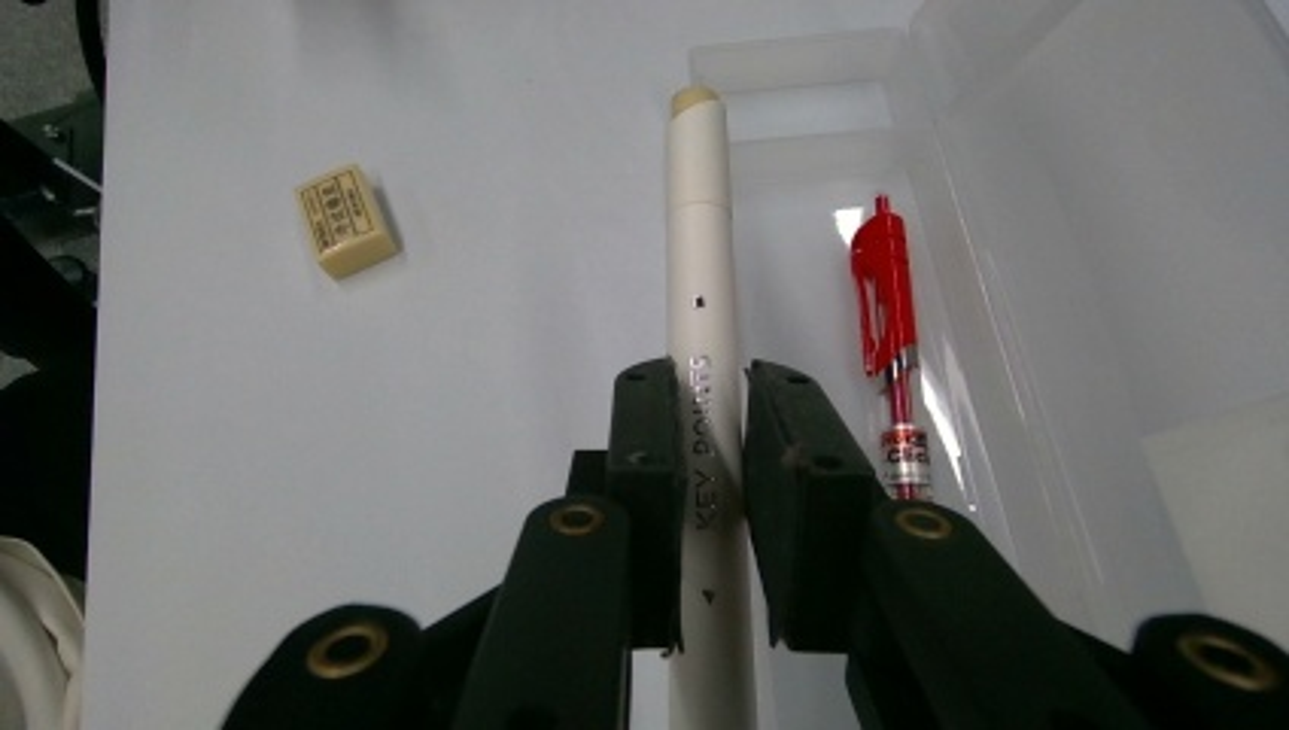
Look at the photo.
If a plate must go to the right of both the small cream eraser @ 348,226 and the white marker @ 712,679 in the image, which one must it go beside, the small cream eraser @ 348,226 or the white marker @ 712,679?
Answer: The white marker.
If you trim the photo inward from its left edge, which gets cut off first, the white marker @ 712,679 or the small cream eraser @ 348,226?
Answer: The small cream eraser.
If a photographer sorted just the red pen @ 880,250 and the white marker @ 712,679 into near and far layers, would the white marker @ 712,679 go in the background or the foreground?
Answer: The foreground.
